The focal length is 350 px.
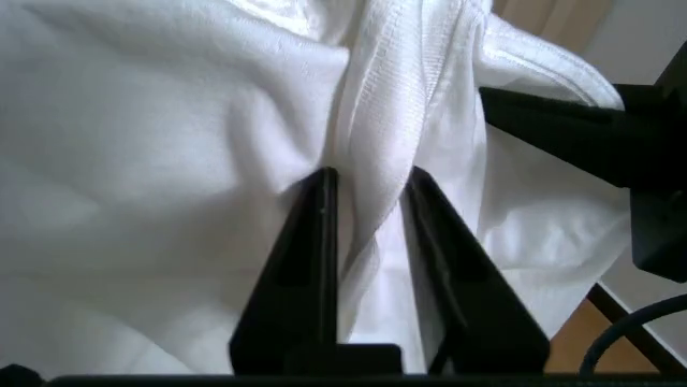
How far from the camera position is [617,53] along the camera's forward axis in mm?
919

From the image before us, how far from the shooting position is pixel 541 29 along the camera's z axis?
800 mm

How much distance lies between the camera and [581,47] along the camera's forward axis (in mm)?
929

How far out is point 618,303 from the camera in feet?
3.782
